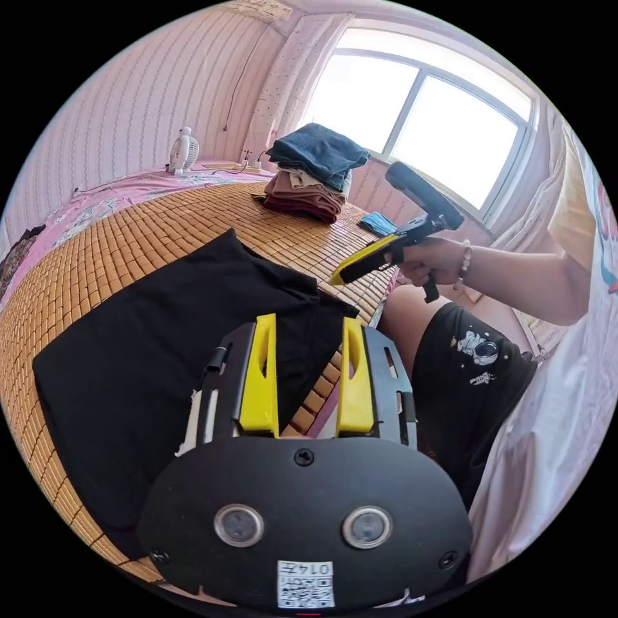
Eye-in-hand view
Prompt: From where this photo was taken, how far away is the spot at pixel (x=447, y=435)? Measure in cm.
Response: around 18.5 cm

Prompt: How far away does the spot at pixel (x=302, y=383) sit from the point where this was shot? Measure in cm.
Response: around 20.2 cm

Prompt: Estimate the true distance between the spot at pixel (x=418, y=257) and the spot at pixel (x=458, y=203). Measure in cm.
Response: around 161.7 cm

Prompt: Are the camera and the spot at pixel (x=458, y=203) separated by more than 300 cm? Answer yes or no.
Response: no

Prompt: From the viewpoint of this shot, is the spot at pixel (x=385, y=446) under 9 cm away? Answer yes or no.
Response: yes

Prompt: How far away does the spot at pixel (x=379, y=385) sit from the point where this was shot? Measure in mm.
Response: around 75 mm

